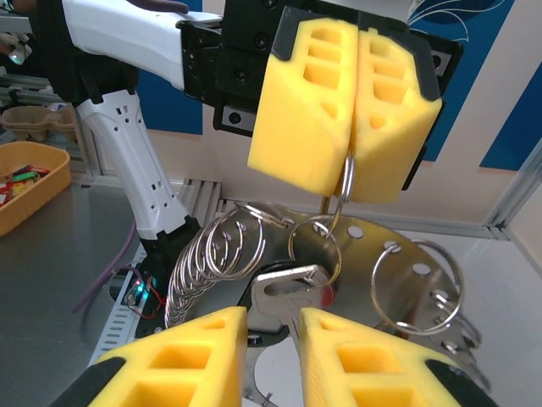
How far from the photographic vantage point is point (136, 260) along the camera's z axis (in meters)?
0.605

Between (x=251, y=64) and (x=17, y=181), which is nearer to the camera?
(x=251, y=64)

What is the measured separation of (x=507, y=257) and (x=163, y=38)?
816 millimetres

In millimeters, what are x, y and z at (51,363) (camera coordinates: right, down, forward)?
(-299, 219, 452)

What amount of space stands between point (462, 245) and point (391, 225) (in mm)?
159

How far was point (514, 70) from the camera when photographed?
636 mm

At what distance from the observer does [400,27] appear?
4.79 inches

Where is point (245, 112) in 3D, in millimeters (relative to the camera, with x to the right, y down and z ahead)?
(-12, -43, 159)

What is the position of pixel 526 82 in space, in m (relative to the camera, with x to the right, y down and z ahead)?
(0.507, -0.238, 0.650)

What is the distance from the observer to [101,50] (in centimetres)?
32.7

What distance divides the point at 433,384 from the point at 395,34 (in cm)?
10.9

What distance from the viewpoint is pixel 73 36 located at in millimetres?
335

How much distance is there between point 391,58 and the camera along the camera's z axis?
0.349 feet

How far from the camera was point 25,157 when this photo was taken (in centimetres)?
73.5

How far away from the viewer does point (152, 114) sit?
0.695 metres

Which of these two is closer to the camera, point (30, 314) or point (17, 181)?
point (30, 314)

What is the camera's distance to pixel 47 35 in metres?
0.338

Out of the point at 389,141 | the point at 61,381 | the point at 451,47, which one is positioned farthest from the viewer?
the point at 61,381

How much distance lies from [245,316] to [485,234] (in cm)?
92.8

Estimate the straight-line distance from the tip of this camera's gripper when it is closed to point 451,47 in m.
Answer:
0.134

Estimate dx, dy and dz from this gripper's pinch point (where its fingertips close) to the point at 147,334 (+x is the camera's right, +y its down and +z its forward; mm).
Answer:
(-183, 162, 402)

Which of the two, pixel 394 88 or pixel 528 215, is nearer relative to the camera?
pixel 394 88

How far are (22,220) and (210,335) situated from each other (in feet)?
2.358

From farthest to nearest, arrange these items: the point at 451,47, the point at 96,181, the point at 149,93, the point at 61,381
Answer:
the point at 96,181, the point at 149,93, the point at 61,381, the point at 451,47

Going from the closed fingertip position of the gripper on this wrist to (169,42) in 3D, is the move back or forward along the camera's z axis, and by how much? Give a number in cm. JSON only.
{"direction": "forward", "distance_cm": 16.8}

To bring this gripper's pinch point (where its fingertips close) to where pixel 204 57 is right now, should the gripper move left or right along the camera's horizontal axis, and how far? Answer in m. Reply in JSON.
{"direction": "left", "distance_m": 0.048}

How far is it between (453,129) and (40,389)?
85.4cm
